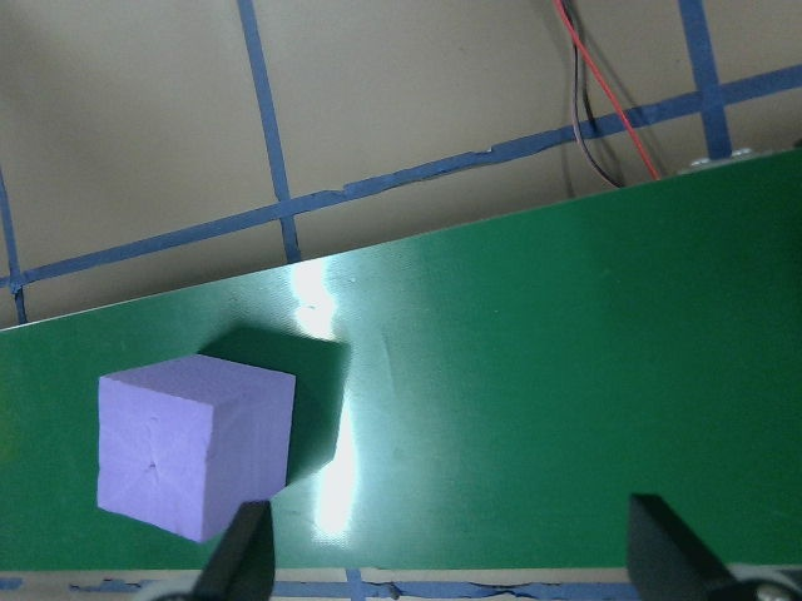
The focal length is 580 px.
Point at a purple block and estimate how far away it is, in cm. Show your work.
Pixel: (196, 425)
Edges: (100, 438), (286, 457)
Apparent span = sqrt((286 - 100)**2 + (457 - 438)**2) = 187 px
Actual span ~ 8.1 cm
Distance from the camera = focal length * actual span / apparent span = 580 * 8.1 / 187 = 25.1 cm
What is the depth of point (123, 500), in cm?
25.1
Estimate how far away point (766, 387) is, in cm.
20.5
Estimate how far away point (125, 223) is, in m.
0.41
